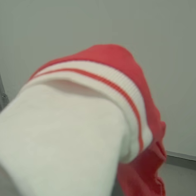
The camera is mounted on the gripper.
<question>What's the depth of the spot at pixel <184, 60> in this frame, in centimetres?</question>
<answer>65.3cm</answer>
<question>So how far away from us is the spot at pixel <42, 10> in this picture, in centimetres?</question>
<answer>73.9cm</answer>
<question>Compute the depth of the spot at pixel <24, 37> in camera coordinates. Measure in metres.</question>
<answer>0.812m</answer>
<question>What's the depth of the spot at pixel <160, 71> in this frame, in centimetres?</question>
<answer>68.9cm</answer>
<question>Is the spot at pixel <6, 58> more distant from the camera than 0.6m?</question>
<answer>Yes</answer>
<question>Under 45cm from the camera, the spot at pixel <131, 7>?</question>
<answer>No</answer>
